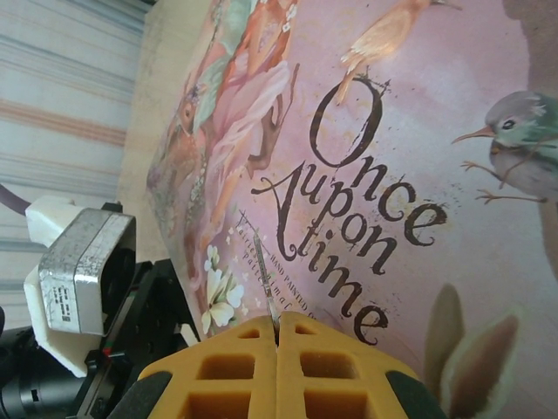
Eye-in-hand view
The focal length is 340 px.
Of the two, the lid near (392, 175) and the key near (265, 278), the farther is the key.
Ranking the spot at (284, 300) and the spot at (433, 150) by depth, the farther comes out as the spot at (284, 300).
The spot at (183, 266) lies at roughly 172 mm from the camera.
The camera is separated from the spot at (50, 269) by 126 mm.
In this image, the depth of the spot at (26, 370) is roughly 179 mm.
